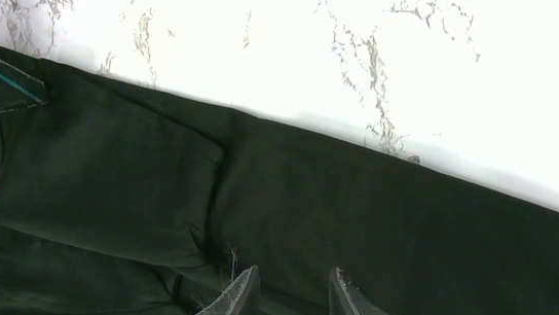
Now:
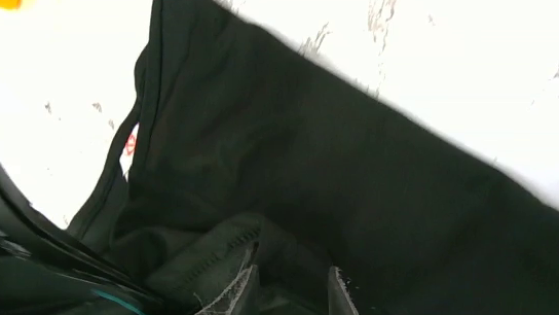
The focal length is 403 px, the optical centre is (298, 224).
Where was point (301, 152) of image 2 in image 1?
[117, 140]
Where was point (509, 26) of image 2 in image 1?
[212, 25]
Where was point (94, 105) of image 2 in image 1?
out of view
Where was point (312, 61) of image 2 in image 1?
[107, 78]
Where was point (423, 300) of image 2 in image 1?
[218, 203]
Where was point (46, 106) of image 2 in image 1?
out of view
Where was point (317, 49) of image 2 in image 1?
[108, 70]
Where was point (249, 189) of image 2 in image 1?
[89, 179]
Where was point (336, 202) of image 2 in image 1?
[149, 163]
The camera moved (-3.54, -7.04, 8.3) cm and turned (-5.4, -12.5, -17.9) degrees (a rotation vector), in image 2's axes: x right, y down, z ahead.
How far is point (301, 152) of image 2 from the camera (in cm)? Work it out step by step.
Match in image 1: (117, 140)
Lens distortion: small
Without the rotation = (117, 140) rotated by (5.4, 12.5, 17.9) degrees = (248, 69)
Shift in y = 69 − 152 = -83 px
Pixels from centre = 69 − 224 = -155 px
Depth = (focal length × move down − pixels from centre × move ahead) ÷ shift = (403 × (-7.04) − (-155) × 8.3) ÷ (-83) = (-2837.12 − (-1286.5)) ÷ (-83) = -1550.62 ÷ (-83) = 18.7 cm
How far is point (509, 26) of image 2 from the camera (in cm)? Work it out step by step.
Match in image 1: (212, 25)
Lens distortion: small
Without the rotation = (212, 25) rotated by (5.4, 12.5, 17.9) degrees = (372, -27)
Shift in x = 372 − 509 = -137 px
Pixels from centre = 372 − 298 = 74 px
Depth = (focal length × move right − pixels from centre × move ahead) ÷ shift = (403 × (-3.54) − 74 × 8.3) ÷ (-137) = (-1426.62 − 614.2) ÷ (-137) = -2040.82 ÷ (-137) = 14.9 cm
